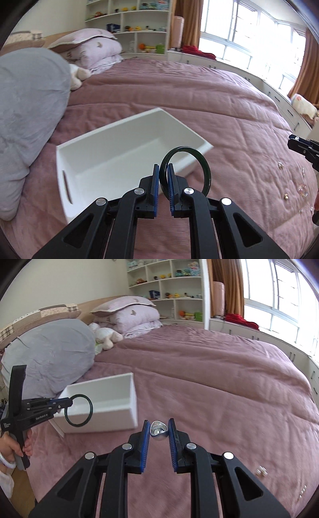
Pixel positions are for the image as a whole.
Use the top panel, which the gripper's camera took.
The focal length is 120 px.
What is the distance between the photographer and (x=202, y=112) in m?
0.455

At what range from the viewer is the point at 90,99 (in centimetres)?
48.8

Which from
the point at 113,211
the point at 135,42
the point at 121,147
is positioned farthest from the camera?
the point at 135,42

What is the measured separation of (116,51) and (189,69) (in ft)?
2.354

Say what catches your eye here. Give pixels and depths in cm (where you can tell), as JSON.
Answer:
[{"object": "grey pillow", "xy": [30, 111]}, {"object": "white tray", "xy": [99, 159], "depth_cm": 28.3}, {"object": "mauve bedspread", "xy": [199, 99], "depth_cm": 50.6}, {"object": "dark green bangle", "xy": [205, 167]}]

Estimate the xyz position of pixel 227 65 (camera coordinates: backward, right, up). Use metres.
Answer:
(-1.455, 1.022, 1.102)

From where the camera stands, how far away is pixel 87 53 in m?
0.569

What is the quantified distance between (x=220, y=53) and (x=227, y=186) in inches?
101.49

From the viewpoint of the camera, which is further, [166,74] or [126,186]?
[166,74]

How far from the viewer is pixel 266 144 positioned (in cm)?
36.0

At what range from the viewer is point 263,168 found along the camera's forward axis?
0.281 meters

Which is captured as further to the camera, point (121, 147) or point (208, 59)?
point (208, 59)

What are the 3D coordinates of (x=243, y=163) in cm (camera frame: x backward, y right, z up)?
(-29.8, 24.5, -7.8)

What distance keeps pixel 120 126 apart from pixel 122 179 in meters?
0.126

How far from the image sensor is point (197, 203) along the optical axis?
0.063 meters

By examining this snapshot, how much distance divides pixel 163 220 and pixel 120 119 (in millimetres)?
344

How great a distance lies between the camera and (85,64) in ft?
2.055

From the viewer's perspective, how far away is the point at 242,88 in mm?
630
